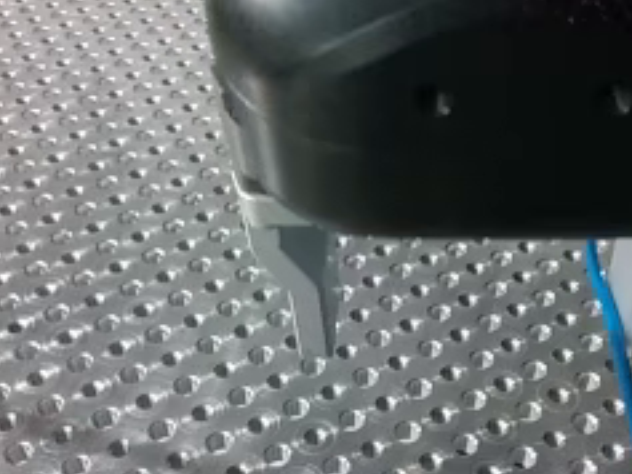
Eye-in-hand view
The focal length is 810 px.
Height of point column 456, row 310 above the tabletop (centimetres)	0
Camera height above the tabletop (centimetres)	23
